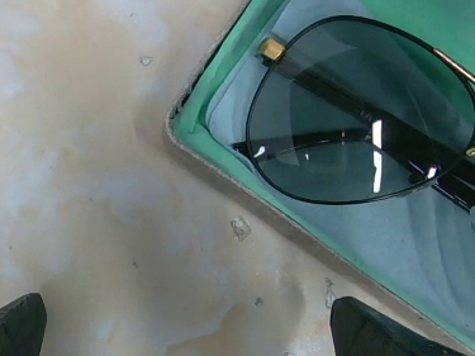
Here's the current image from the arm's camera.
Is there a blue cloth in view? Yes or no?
yes
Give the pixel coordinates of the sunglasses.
[381, 132]
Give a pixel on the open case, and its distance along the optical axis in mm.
[217, 81], 150 mm
